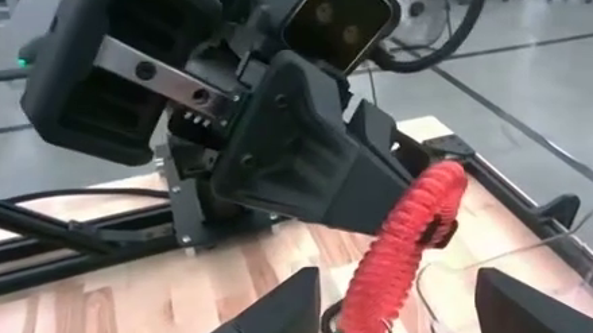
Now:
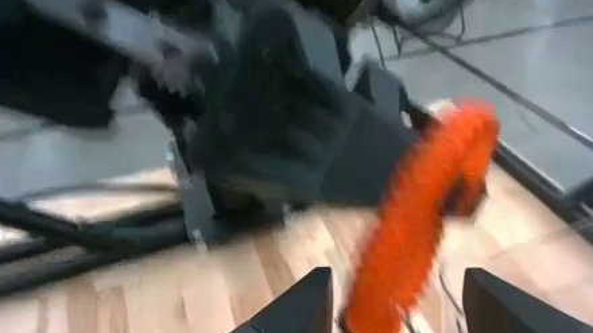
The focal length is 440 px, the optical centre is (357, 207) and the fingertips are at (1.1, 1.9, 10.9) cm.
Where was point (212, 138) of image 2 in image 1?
[230, 169]
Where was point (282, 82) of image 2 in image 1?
[291, 122]
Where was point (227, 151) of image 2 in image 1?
[241, 180]
